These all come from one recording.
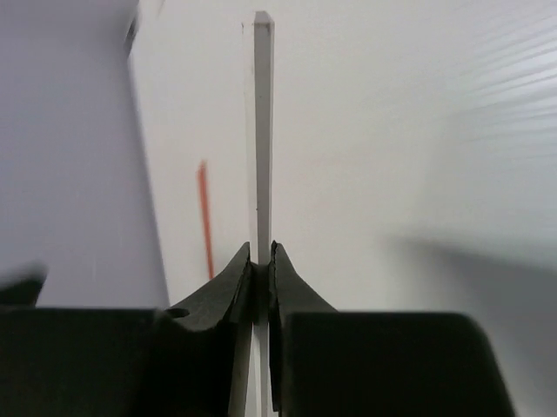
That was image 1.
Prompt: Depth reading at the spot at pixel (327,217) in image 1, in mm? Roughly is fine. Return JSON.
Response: {"result_mm": 257}

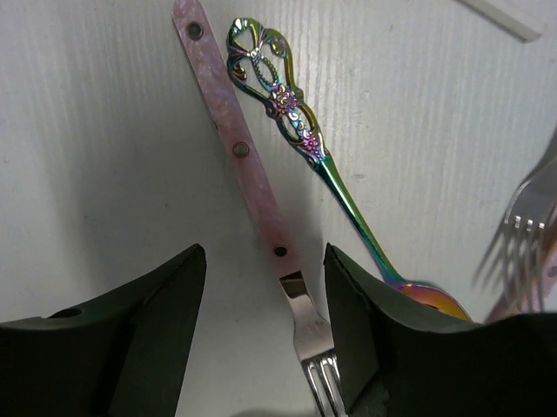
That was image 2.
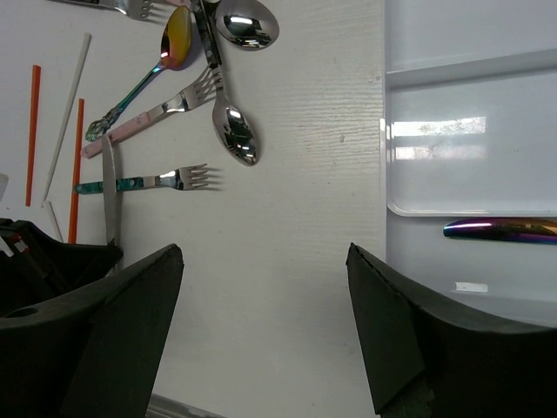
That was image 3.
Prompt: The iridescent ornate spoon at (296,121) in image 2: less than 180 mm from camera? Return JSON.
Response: {"result": true}

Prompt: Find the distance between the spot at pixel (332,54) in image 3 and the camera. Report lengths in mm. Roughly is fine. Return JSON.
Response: {"result_mm": 291}

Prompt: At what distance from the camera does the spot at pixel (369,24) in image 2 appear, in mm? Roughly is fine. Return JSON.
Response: {"result_mm": 134}

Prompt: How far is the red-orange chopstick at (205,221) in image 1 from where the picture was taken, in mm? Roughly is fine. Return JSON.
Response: {"result_mm": 482}

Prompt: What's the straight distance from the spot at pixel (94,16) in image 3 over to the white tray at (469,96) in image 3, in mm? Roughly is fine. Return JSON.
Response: {"result_mm": 417}

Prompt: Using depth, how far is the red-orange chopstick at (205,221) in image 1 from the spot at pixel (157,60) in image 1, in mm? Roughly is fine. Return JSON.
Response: {"result_mm": 290}

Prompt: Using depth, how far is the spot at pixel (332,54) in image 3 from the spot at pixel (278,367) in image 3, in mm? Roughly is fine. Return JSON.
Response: {"result_mm": 292}

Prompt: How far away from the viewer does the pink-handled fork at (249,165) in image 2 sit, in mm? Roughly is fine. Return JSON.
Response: {"result_mm": 138}

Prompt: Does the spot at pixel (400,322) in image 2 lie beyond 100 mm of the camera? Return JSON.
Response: {"result": false}

